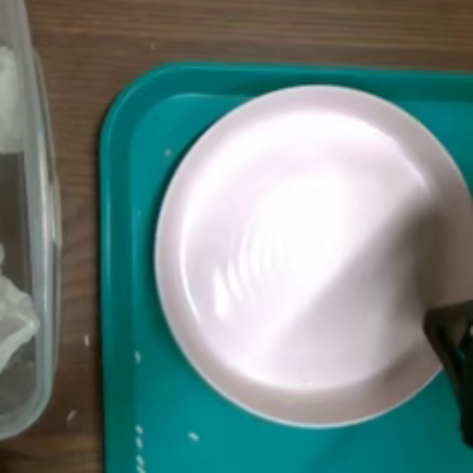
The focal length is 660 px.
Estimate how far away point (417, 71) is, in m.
0.391
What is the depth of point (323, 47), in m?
0.389
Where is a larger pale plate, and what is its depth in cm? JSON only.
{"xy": [317, 244], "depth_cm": 37.8}
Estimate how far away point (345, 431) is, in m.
0.382
